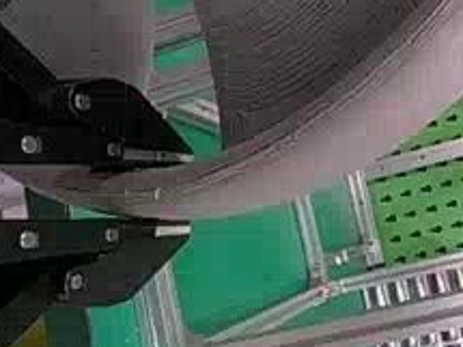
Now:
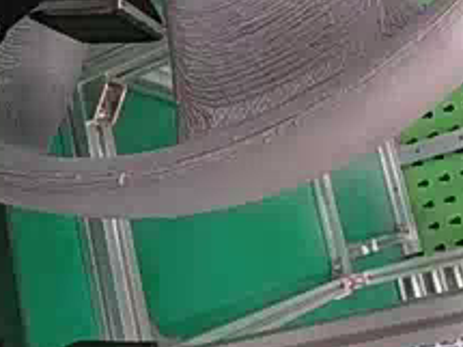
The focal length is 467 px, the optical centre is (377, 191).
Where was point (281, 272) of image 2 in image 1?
[270, 279]
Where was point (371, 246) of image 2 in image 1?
[342, 257]
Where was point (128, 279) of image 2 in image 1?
[165, 282]
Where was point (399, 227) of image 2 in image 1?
[363, 239]
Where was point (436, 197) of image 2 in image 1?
[397, 211]
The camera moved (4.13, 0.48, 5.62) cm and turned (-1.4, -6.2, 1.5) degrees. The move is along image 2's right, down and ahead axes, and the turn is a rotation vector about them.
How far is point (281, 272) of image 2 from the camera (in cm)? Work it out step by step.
Same point in image 1: (270, 279)
Lens distortion: small
Without the rotation = (270, 279) rotated by (1.4, 6.2, -1.5) degrees = (325, 268)
Disparity in x = 325 - 281 = 44 px
Pixels from centre = 325 - 377 = -52 px
Depth = (focal length * move right - pixels from centre * move ahead) / disparity = (467 * 4.13 - (-52) * 5.62) / 44 = (1928.71 - (-292.24)) / 44 = 2220.95 / 44 = 50.5 cm
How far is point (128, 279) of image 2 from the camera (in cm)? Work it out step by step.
Same point in image 1: (165, 282)
Lens distortion: small
Without the rotation = (165, 282) rotated by (1.4, 6.2, -1.5) degrees = (226, 271)
Disparity in x = 226 - 128 = 98 px
Pixels from centre = 226 - 377 = -151 px
Depth = (focal length * move right - pixels from centre * move ahead) / disparity = (467 * 4.13 - (-151) * 5.62) / 98 = (1928.71 - (-848.62)) / 98 = 2777.33 / 98 = 28.3 cm
